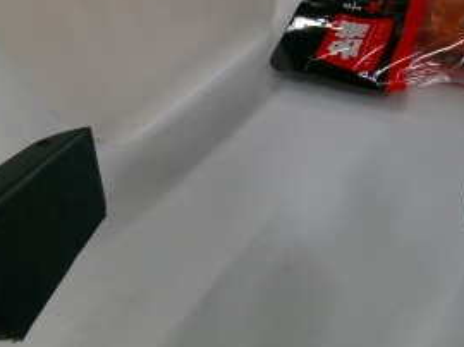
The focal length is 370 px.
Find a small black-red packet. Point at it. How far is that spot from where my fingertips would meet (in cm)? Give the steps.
Where the fingertips would meet: pixel (292, 158), depth ≈ 11.2 cm
Small black-red packet: pixel (349, 38), depth ≈ 19.6 cm
Forward = object depth - fingertip depth = 19.6 - 11.2 = 8.4 cm
Right of the fingertips ≈ 3.7 cm
Down from the fingertips ≈ -6.1 cm
Distance = √(forward² + right² + down²) = √(8.4² + 3.7² + (-6.1)²) = 11.0 cm
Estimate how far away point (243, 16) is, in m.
0.193
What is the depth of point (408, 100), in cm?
18.2
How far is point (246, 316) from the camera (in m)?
0.133
